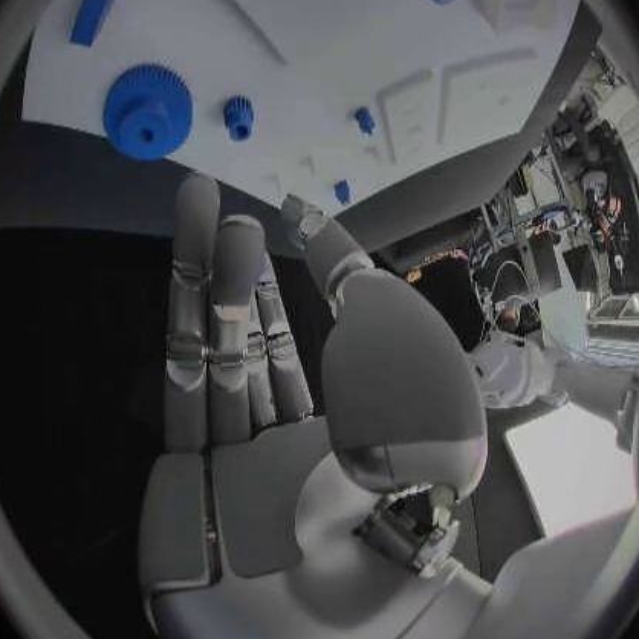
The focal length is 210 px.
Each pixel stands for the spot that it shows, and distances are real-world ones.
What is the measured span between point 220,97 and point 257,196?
0.397 ft

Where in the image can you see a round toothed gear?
(149, 110)

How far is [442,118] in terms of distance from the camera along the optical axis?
157 millimetres

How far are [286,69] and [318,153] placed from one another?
9.3cm

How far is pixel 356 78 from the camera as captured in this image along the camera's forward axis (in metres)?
0.112

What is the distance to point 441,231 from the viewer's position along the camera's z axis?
3.837 ft

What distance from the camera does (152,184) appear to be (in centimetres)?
13.6

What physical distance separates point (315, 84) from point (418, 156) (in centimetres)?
17.9

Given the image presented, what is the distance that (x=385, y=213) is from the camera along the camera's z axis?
0.400 m

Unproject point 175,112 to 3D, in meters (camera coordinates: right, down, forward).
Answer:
(-0.087, -0.098, 0.079)

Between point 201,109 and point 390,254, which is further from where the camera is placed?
point 390,254

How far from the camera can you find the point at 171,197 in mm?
165

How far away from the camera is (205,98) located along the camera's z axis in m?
0.092

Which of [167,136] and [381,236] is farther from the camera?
[381,236]

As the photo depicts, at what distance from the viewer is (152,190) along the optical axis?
14.2 cm

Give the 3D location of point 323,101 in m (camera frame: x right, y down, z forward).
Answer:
(0.004, -0.138, 0.127)

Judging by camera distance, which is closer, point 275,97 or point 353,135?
point 275,97

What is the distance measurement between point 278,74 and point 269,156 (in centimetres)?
7.4
